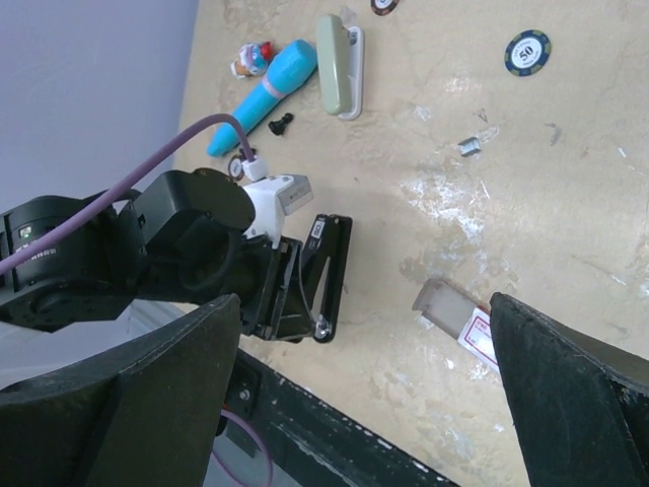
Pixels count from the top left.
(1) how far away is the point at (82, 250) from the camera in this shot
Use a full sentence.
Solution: The distance from the camera to the point at (82, 250) comes out to 30.1 centimeters.
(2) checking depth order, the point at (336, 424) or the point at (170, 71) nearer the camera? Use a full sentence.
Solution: Of the point at (336, 424) and the point at (170, 71), the one in front from the camera's view is the point at (336, 424).
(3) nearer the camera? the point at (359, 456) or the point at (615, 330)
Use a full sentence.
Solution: Of the point at (359, 456) and the point at (615, 330), the lower depth value goes to the point at (615, 330).
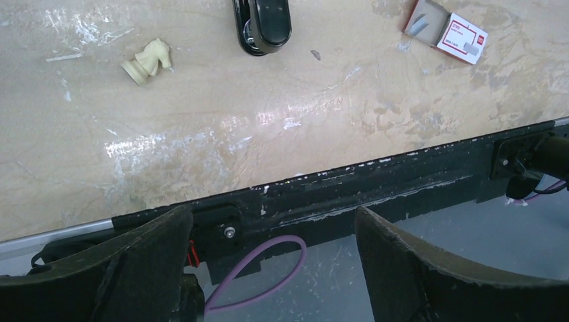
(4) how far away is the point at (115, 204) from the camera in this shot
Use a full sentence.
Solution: The distance from the camera to the point at (115, 204) comes out to 30.2 centimeters.
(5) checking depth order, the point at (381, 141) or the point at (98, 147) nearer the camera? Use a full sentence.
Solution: Of the point at (381, 141) and the point at (98, 147), the one in front from the camera's view is the point at (98, 147).
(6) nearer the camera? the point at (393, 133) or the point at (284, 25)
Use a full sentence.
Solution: Of the point at (393, 133) and the point at (284, 25), the lower depth value goes to the point at (284, 25).
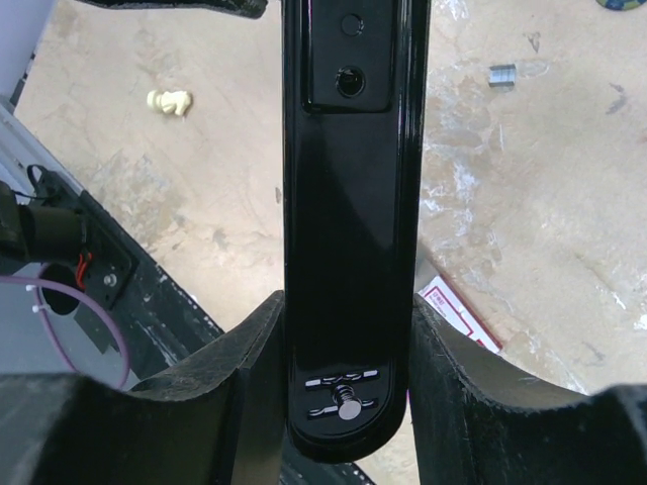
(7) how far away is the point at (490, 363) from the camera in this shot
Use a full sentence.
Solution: The distance from the camera to the point at (490, 363) comes out to 8.4 centimeters.
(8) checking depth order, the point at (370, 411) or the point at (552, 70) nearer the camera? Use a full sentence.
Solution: Of the point at (370, 411) and the point at (552, 70), the one in front from the camera's view is the point at (370, 411).
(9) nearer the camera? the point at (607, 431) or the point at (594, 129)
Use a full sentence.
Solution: Of the point at (607, 431) and the point at (594, 129), the lower depth value goes to the point at (607, 431).
